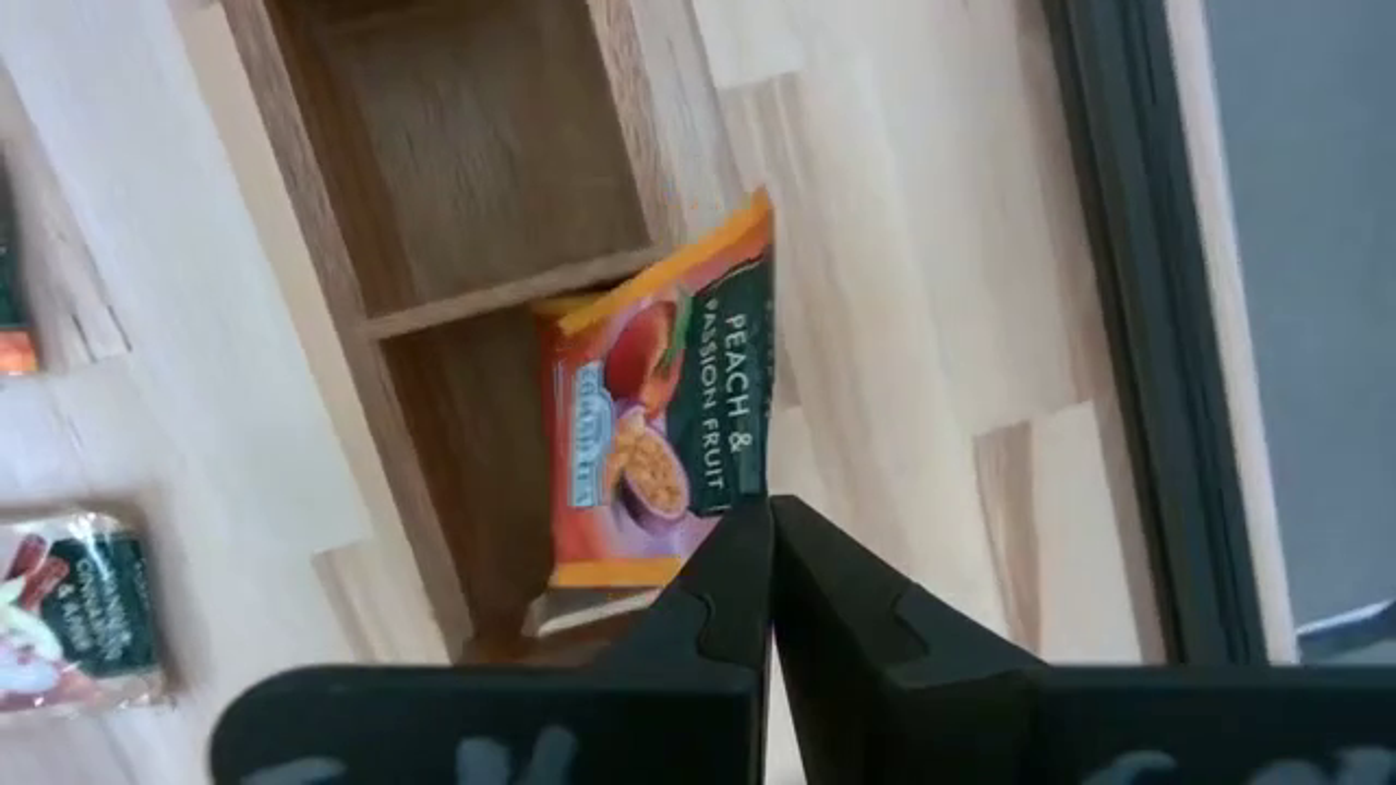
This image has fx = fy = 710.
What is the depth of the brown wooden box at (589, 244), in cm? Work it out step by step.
Actual size ≈ 11.0 cm
Endpoints: (339, 331), (741, 192)
Size in pixels = √((741 − 339)² + (331 − 192)²) = 425 px
Distance = focal length × actual size / size in pixels = 710 × 11.0 / 425 = 18.4 cm
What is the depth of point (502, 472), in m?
0.199
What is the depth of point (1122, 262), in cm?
20.1
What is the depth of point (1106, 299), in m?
0.211
